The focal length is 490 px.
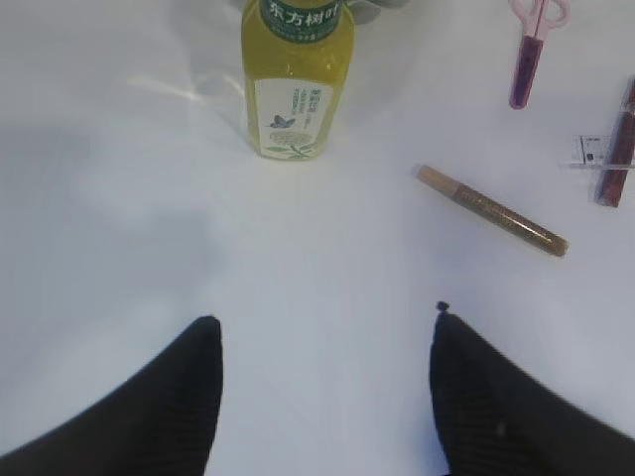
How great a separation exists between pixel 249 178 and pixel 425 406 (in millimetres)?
213

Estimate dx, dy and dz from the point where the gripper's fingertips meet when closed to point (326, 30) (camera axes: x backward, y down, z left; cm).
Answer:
(-11.6, -12.4, -0.2)

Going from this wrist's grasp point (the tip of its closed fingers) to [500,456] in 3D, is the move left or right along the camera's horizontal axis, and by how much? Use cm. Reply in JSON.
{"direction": "right", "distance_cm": 2.7}

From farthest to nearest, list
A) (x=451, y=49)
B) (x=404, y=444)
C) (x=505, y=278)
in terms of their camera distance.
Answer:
(x=451, y=49), (x=505, y=278), (x=404, y=444)

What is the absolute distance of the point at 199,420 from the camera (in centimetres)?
10.0

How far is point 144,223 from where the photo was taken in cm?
36.1

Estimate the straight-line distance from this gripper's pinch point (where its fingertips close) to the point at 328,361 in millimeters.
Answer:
243

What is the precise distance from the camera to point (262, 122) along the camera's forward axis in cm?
31.9

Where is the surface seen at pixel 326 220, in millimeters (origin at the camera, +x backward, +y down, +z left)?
(-377, -1, -7)

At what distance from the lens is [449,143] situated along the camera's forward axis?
0.40 meters

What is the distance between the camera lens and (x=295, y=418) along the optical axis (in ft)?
1.12

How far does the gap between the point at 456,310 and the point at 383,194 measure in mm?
105

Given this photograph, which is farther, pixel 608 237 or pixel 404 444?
pixel 608 237

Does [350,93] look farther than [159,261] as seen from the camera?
Yes

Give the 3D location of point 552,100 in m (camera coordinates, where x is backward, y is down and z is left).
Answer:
(-0.423, -0.104, -0.201)

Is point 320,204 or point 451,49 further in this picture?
point 451,49

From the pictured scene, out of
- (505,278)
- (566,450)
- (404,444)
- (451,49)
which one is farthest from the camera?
(451,49)

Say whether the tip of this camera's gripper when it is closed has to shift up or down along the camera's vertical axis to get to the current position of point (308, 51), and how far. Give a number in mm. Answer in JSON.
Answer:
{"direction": "up", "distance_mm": 118}

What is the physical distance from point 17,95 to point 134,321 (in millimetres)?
195

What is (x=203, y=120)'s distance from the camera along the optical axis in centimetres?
38.5

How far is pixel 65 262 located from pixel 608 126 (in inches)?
17.67

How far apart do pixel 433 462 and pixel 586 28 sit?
1.289ft

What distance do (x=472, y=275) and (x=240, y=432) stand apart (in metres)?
0.21

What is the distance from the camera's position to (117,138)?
1.226 ft

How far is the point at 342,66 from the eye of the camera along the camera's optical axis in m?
0.27

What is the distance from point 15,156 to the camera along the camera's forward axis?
1.188 feet

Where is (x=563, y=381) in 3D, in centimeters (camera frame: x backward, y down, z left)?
(-37.0, 12.0, -18.4)
